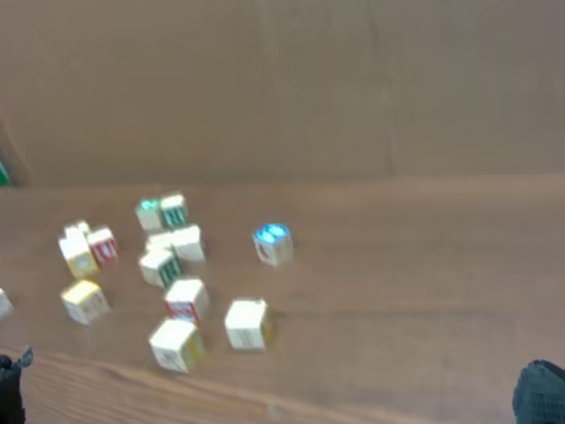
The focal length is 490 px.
Do I correct left or right to get aligned with the pale wooden cube @ 175,339? Format: JSON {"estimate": "left"}
Can you tell how far the pale wooden cube @ 175,339 is from the camera (centimetres)? Round it. Format: JSON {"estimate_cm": 41}
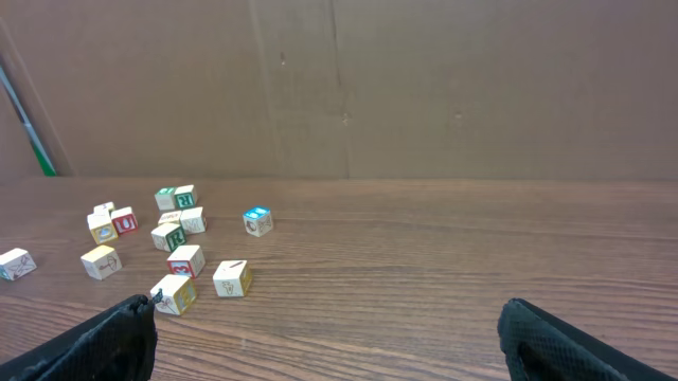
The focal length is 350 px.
Do I correct left or right to get aligned with the pale wooden cube @ 180,294? Format: JSON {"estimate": "left"}
Can you tell how far the pale wooden cube @ 180,294 is from the camera (centimetres)? Round it. Format: JSON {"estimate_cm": 37}
